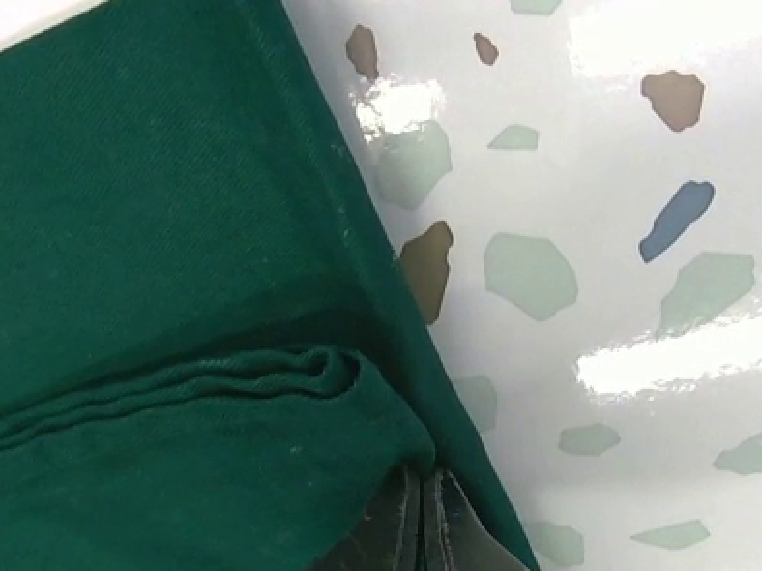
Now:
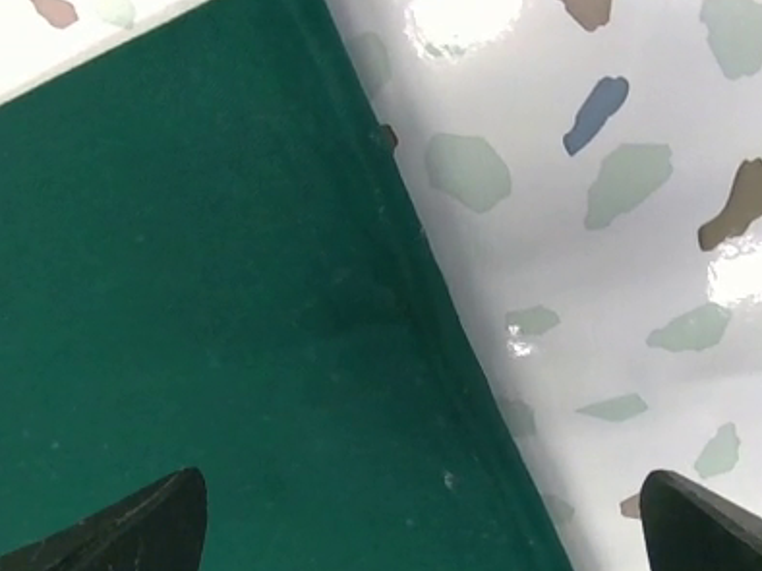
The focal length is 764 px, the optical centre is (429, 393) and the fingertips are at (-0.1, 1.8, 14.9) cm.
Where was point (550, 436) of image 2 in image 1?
[598, 566]
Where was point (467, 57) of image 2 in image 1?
[538, 153]
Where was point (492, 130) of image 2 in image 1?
[560, 232]
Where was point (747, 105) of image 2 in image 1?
out of view
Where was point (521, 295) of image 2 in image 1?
[579, 410]
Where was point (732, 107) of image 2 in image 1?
out of view
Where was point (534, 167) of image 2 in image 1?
[604, 273]
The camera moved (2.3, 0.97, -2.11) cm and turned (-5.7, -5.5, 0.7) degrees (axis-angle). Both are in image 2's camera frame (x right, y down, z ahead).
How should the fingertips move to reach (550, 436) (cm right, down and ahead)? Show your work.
Same point in image 1: (598, 566)
Lens distortion: small
Corrected for the turn = (598, 566) rotated by (5.7, 5.5, -0.7) degrees = (675, 488)
Shift in x = 675 - 550 = 125 px
Pixels from centre = 675 - 429 = 246 px
Depth = (focal length * move right - pixels from centre * move ahead) / shift = (764 * 2.3 - 246 * (-2.11)) / 125 = (1757.2 - (-519.06)) / 125 = 2276.26 / 125 = 18.2 cm
Right of the camera = (x - centre x) * depth / focal length = (550 - 429) * 18.2 / 764 = 2.9 cm
Down from the camera = (y - centre y) * depth / focal length = (436 - 393) * 18.2 / 764 = 1.0 cm
Offset = (right, down, depth) - fingertips = (2.9, 1.0, 18.2) - (-0.1, 1.8, 14.9) = (3.0, -0.8, 3.3) cm
Between the fingers? no
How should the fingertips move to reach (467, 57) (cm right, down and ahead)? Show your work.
Same point in image 1: (538, 153)
Lens distortion: small
Corrected for the turn = (538, 153) rotated by (5.7, 5.5, -0.7) degrees = (616, 59)
Shift in x = 616 - 467 = 149 px
Pixels from centre = 616 - 429 = 187 px
Depth = (focal length * move right - pixels from centre * move ahead) / shift = (764 * 2.3 - 187 * (-2.11)) / 149 = (1757.2 - (-394.57)) / 149 = 2151.77 / 149 = 14.4 cm
Right of the camera = (x - centre x) * depth / focal length = (467 - 429) * 14.4 / 764 = 0.7 cm
Down from the camera = (y - centre y) * depth / focal length = (57 - 393) * 14.4 / 764 = -6.3 cm
Offset = (right, down, depth) - fingertips = (0.7, -6.3, 14.4) - (-0.1, 1.8, 14.9) = (0.8, -8.1, -0.5) cm
Between the fingers? no
